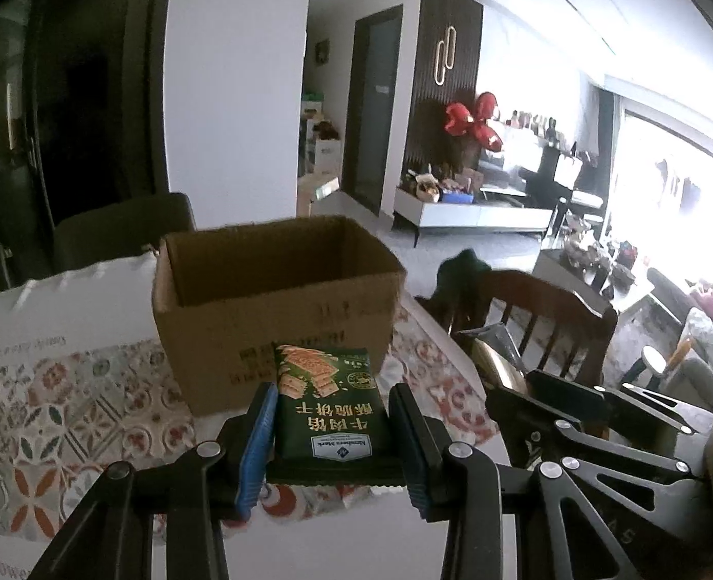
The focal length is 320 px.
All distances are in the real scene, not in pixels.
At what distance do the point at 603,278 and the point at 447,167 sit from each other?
5.163 feet

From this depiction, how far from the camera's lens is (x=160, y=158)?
1.06m

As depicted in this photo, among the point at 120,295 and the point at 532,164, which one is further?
the point at 532,164

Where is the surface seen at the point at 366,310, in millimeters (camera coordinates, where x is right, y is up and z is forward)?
(9, -20, 299)

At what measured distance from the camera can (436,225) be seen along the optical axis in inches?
95.49

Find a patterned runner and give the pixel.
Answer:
(55, 414)

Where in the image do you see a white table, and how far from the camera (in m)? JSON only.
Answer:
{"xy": [327, 558], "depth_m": 0.194}

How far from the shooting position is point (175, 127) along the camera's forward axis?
1021 mm

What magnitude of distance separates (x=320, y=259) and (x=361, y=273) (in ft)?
0.21

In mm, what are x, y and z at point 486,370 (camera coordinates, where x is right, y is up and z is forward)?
(68, -40, 150)

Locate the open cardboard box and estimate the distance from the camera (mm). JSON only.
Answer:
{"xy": [275, 312], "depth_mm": 254}

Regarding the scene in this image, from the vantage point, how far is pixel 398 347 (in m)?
0.43

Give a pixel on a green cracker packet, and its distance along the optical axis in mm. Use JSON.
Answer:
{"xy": [329, 409], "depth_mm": 115}

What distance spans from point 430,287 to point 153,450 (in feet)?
6.25

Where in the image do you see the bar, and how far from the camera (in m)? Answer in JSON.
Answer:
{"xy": [496, 360], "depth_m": 0.150}

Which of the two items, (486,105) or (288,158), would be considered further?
(486,105)

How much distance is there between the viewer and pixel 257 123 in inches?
46.55

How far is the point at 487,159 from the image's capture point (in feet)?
8.78

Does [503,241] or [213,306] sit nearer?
[213,306]

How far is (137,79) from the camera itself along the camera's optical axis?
0.89 metres

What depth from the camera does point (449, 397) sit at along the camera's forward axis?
1.193 ft

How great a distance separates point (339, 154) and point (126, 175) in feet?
8.64
